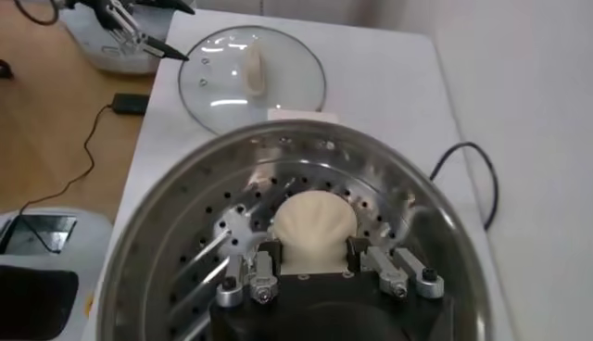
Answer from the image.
- Does the gap between the lens and the point at (37,65) exceed 100 inches?
A. Yes
B. No
- B.
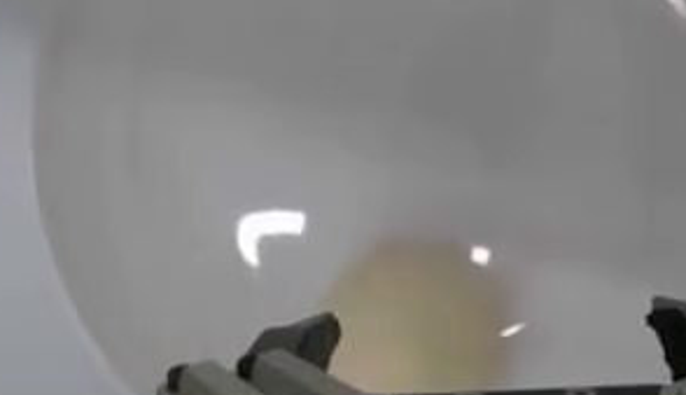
- Does the gap between the lens and the point at (365,225) exceed 5 inches?
A. Yes
B. No
- A.
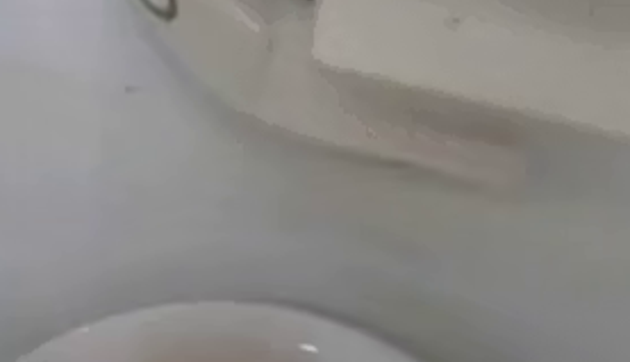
- Does the gap between the lens and the point at (444,178) exceed 40 inches?
A. Yes
B. No
- B.
